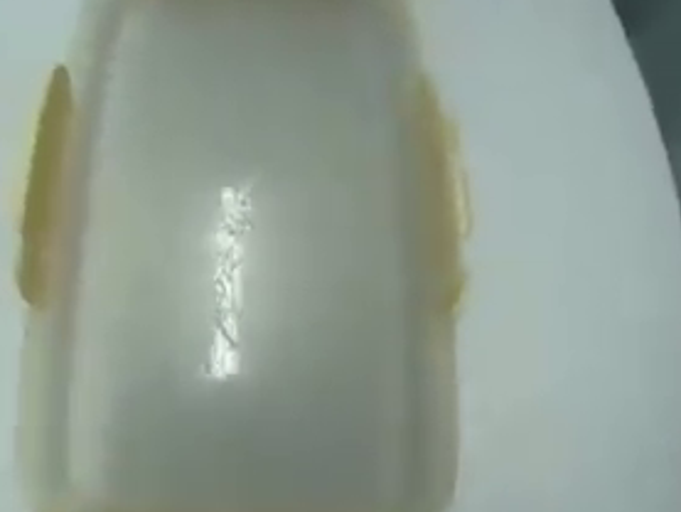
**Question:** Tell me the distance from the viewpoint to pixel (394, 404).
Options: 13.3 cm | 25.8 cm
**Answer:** 13.3 cm

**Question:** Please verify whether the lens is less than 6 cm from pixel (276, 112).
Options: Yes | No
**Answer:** No

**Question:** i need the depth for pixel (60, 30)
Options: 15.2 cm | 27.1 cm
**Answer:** 15.2 cm

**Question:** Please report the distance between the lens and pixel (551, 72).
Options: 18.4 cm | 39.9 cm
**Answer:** 18.4 cm

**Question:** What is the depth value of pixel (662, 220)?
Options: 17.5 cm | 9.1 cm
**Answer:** 17.5 cm

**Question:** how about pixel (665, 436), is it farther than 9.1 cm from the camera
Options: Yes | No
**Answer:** Yes

